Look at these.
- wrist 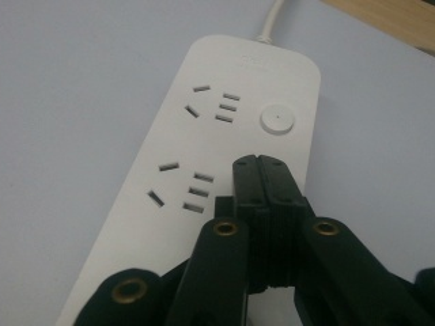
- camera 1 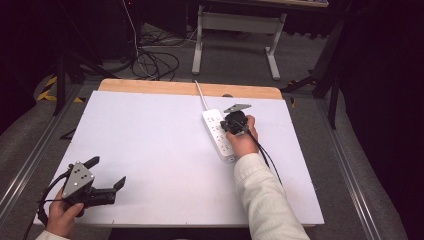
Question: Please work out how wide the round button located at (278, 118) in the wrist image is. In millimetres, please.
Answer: 15 mm

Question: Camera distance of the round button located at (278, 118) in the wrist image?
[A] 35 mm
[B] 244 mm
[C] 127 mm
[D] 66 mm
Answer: C

